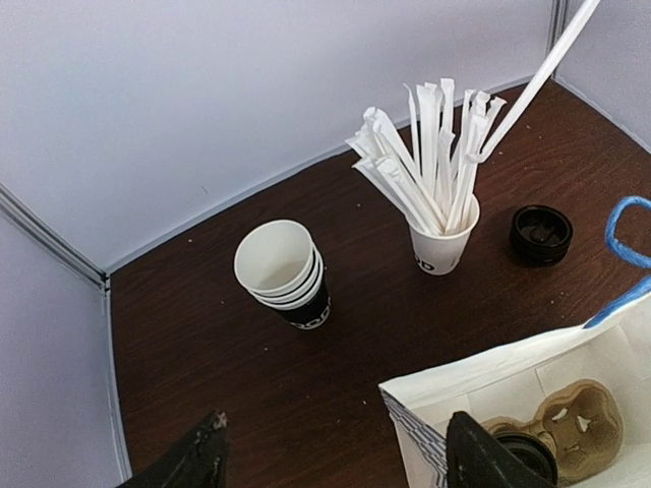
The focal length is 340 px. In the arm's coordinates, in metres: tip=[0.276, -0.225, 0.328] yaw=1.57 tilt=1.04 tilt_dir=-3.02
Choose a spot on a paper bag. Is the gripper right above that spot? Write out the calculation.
Paper bag: at (507, 380)
Spot straight below the gripper: (388, 452)
Gap right in the picture ≈ 0.149 m
Gap up in the picture ≈ 0.071 m
Picture right, in the arm's axes = (cos(yaw), sin(yaw)) = (cos(1.57), sin(1.57)) = (0.001, 1.000)
Picture up, in the arm's axes = (-sin(yaw), cos(yaw)) = (-1.000, 0.001)
Move = gap right × picture right + gap up × picture up = 0.149 × (0.001, 1.000) + 0.071 × (-1.000, 0.001) = (-0.071, 0.149) m
Goal = tip + move = (0.276, -0.225) + (-0.071, 0.149) = (0.205, -0.076) m
Length of the move = √((-0.071)² + 0.149²) = 0.165 m
Lined up (within 0.02 m)? 0.165 ≥ 0.02, so no
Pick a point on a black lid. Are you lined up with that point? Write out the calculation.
Black lid: at (541, 231)
Spot straight below the gripper: (388, 452)
Gap right in the picture ≈ 0.240 m
Gap up in the picture ≈ 0.261 m
Picture right, in the arm's axes = (cos(yaw), sin(yaw)) = (cos(1.57), sin(1.57)) = (0.001, 1.000)
Picture up, in the arm's axes = (-sin(yaw), cos(yaw)) = (-1.000, 0.001)
Move = gap right × picture right + gap up × picture up = 0.240 × (0.001, 1.000) + 0.261 × (-1.000, 0.001) = (-0.261, 0.240) m
Goal = tip + move = (0.276, -0.225) + (-0.261, 0.240) = (0.015, 0.015) m
Length of the move = √((-0.261)² + 0.240²) = 0.355 m
Lined up (within 0.02 m)? 0.355 ≥ 0.02, so no
